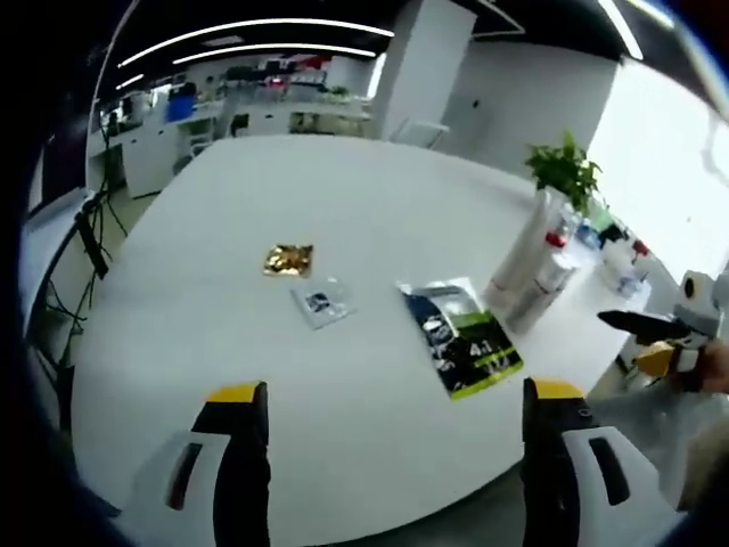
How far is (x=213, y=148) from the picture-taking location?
2.034ft

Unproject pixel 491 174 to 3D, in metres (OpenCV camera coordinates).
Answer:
(0.530, -0.543, 1.082)

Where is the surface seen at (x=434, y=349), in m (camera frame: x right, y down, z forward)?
(0.051, 0.076, 0.258)

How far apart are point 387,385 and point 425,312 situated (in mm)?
108

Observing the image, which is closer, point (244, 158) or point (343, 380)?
point (343, 380)

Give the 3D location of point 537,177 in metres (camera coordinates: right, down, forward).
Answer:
(0.604, -0.419, 0.783)

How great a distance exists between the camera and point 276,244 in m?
0.325

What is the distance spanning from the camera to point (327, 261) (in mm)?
323

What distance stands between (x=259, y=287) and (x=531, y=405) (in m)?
0.288

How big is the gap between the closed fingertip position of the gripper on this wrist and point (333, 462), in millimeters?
111

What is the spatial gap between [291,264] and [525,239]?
30.4cm

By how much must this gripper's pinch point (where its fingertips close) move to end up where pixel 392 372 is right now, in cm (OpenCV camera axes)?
(0.6, 4.1, 10.5)

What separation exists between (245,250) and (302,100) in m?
4.488

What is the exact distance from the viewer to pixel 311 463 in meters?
0.147

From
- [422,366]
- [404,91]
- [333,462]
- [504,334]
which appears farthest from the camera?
[404,91]

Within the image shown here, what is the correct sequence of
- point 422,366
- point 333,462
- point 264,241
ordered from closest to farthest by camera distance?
point 333,462, point 422,366, point 264,241

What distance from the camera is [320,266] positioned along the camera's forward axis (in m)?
0.314

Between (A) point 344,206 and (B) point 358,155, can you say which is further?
(B) point 358,155

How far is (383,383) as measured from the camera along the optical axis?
219 millimetres

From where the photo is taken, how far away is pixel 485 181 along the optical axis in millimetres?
918

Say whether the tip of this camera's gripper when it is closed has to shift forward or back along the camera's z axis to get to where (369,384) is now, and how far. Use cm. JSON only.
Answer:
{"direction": "forward", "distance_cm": 9.0}

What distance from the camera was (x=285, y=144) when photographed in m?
0.722

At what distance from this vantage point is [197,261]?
261 mm

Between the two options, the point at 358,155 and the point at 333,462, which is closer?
the point at 333,462

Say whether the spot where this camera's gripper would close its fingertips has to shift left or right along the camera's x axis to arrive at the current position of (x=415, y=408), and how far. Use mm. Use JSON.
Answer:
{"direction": "right", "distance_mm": 28}

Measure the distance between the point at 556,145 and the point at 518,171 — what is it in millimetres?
581

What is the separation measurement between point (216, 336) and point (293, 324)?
0.089m
